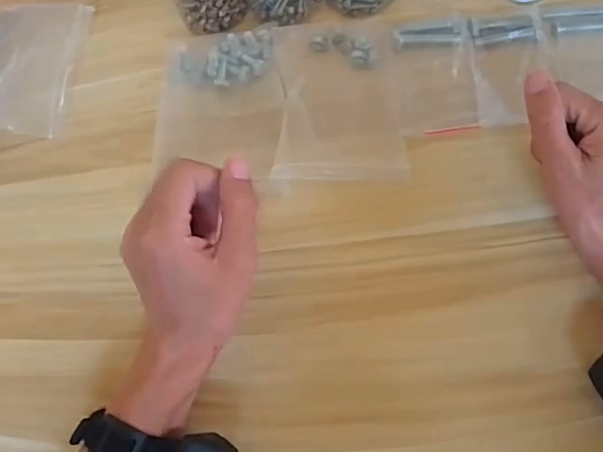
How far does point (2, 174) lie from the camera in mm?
458

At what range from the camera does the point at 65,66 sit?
45.5cm

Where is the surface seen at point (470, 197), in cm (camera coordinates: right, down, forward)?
(11.8, -1.8, 37.6)

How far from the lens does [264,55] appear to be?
437 millimetres

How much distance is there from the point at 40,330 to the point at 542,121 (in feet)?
1.268

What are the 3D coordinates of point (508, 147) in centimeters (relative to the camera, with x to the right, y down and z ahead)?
(15.0, -5.5, 38.2)

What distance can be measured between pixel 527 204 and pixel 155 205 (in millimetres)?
248

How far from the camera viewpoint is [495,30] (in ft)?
1.316

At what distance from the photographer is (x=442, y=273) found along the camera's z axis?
364 mm

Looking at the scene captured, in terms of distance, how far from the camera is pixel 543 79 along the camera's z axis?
308 millimetres

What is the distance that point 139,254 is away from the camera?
310 millimetres

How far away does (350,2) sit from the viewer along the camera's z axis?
434 millimetres

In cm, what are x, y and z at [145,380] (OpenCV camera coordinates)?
(-9.5, 9.7, 32.7)

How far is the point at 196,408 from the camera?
0.357m
